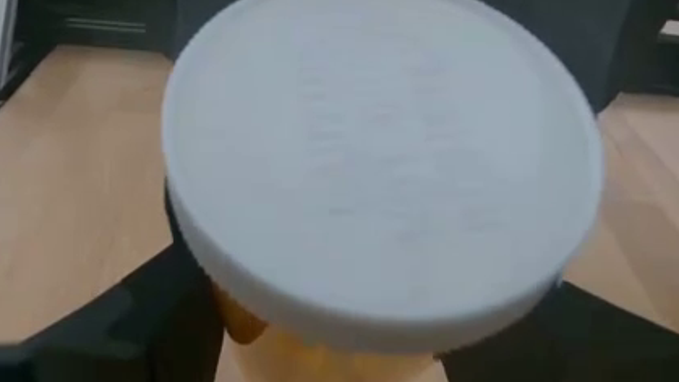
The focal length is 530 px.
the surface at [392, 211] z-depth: 5.0 cm
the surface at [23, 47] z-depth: 44.6 cm
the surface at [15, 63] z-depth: 43.2 cm
